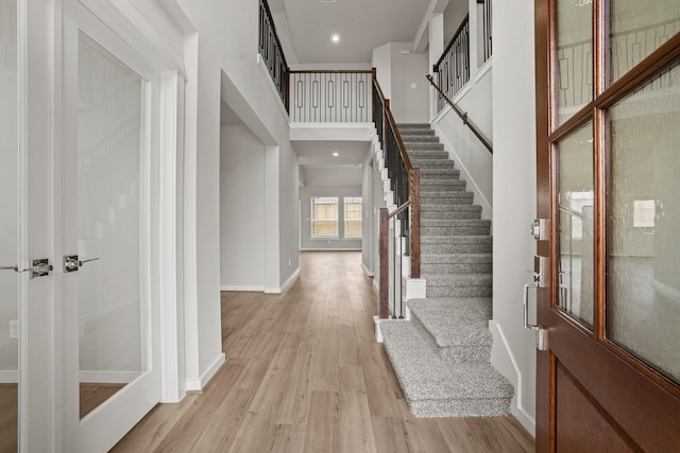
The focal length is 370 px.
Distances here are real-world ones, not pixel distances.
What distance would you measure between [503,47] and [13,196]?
2.52 m

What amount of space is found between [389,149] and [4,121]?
413 cm

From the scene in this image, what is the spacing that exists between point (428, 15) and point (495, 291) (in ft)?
20.5

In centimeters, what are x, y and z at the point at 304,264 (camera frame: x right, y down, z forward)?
(-96, 103, 1004)

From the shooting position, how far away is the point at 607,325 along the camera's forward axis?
806mm

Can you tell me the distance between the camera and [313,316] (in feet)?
14.5

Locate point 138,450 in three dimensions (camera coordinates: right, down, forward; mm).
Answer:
(-977, 1088, 1810)

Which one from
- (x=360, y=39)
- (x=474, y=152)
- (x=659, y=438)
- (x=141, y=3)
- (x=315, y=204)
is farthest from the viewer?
(x=315, y=204)

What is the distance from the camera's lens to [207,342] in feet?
8.69

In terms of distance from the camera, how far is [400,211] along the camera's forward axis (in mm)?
3688

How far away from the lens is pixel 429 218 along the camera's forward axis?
4.45 meters

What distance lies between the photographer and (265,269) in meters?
5.89

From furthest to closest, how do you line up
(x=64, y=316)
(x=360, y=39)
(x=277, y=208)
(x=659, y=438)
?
(x=360, y=39), (x=277, y=208), (x=64, y=316), (x=659, y=438)

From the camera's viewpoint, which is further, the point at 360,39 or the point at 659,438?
the point at 360,39

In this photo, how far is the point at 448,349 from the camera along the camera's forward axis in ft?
8.21

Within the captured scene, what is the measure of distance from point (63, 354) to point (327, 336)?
2446 mm

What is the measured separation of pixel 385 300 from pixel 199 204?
6.48 ft

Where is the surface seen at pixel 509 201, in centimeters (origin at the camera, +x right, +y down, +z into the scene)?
(100, -15, 219)

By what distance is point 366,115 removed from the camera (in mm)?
8039

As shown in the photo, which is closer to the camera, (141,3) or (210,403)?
(141,3)

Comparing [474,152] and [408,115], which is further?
[408,115]

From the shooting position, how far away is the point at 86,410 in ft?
5.36

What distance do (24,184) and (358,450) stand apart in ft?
5.89
